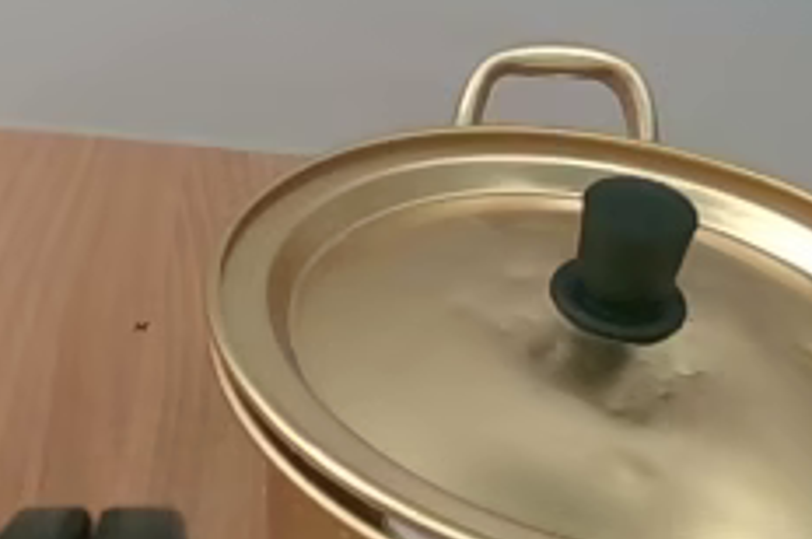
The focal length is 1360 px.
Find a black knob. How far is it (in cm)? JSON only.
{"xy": [614, 292], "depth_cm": 27.3}
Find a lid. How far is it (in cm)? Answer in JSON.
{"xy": [575, 351], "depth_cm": 27.0}
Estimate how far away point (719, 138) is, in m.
0.482
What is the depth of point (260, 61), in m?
0.479
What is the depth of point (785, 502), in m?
0.241
